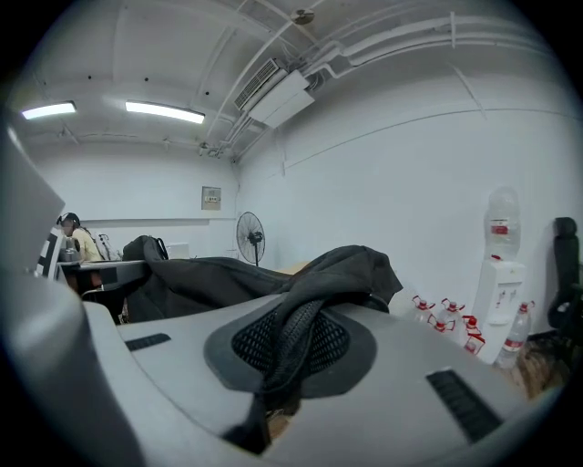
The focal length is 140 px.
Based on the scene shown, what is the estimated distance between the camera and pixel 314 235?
5.992ft

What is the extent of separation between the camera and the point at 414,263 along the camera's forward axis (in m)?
1.02

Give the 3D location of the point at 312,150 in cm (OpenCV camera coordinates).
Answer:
(25.9, -110.1, 175.3)

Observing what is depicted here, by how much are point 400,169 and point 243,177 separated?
10.471 ft

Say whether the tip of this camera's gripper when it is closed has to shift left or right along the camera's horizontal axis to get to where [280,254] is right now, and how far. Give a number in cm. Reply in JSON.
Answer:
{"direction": "left", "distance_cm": 24.0}

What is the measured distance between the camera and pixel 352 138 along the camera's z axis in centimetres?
134.2

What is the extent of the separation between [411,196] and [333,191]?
0.84 m

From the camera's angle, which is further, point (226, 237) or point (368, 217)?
point (226, 237)

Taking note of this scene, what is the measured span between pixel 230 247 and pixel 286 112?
3.25 m

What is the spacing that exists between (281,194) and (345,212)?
1.15m

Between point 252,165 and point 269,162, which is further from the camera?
point 252,165

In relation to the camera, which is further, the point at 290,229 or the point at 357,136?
the point at 290,229

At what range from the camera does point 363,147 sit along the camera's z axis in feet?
4.20

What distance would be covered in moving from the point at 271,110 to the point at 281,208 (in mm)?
1526

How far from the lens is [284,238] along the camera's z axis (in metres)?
2.25

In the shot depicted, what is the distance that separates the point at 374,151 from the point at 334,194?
0.65m

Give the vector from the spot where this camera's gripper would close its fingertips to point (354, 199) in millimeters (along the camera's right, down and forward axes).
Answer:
(670, -379, 1310)

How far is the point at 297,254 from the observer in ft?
6.79

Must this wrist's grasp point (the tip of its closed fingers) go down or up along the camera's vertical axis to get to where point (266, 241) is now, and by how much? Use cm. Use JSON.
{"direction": "down", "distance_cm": 18.4}

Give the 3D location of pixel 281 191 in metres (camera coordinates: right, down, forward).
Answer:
(-0.206, -0.618, 2.239)

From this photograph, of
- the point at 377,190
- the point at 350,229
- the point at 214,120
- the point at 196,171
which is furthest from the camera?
the point at 196,171

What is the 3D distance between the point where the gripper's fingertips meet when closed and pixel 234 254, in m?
3.83

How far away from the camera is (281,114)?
1713 mm

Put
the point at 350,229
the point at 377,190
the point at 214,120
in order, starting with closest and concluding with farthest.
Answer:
the point at 377,190
the point at 350,229
the point at 214,120

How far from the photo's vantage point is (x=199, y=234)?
2.92m

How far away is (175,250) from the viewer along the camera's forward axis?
4.992ft

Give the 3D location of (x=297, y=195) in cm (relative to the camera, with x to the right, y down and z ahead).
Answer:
(4.7, -49.7, 200.4)
